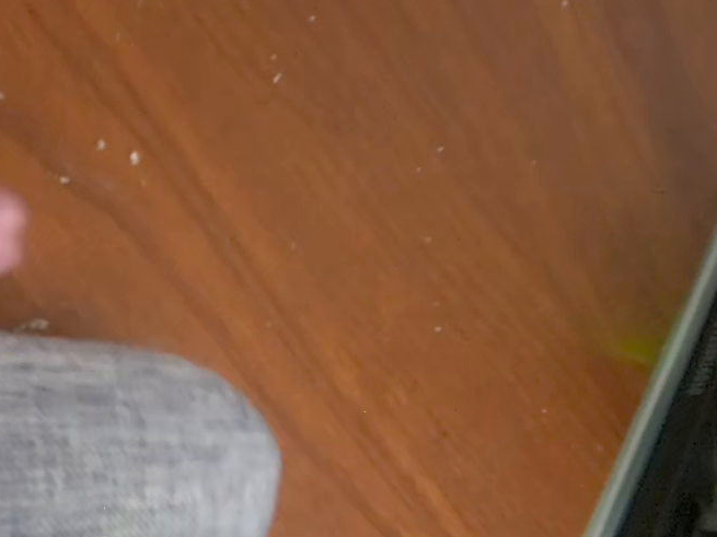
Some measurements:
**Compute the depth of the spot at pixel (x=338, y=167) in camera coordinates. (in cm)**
It's about 19.1 cm away.

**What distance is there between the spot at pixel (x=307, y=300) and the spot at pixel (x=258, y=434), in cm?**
About 5.5 cm apart.

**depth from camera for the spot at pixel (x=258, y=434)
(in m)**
Estimated at 0.126 m.

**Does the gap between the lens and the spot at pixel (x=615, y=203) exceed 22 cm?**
yes

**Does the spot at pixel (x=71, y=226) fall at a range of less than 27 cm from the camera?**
yes

